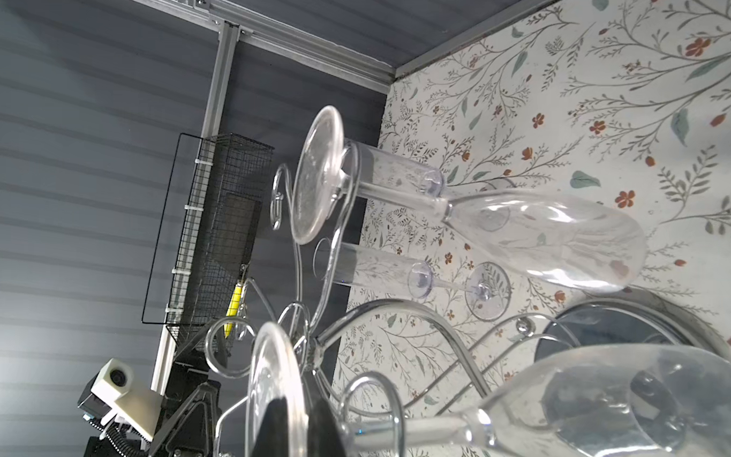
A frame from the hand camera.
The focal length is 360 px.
### Range to the spot at x=166, y=83? Reply in plain English.
From where the picture was taken, the spot at x=166, y=83 is about 65.5 centimeters away.

### Does the spot at x=654, y=142 sit beyond the 20 centimeters mark from the camera? Yes or no?
Yes.

### please estimate depth for the spot at x=150, y=47
Reply in plain English.
The spot at x=150, y=47 is at a depth of 63.5 centimeters.

